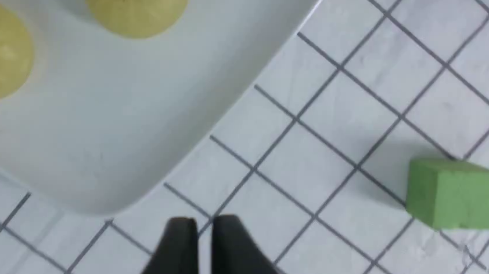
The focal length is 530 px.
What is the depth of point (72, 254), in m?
0.317
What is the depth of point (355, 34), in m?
0.306
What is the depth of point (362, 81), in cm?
31.0
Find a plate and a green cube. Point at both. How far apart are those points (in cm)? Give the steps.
Plate: at (121, 101), depth ≈ 29.9 cm
Green cube: at (454, 186), depth ≈ 28.3 cm
Gap in the image plane ≈ 18.6 cm
Depth gap = 29.9 - 28.3 = 1.6 cm
Straight-line distance = √(gap in the image plane² + depth gap²) = √(18.6² + 1.6²) = 18.7 cm
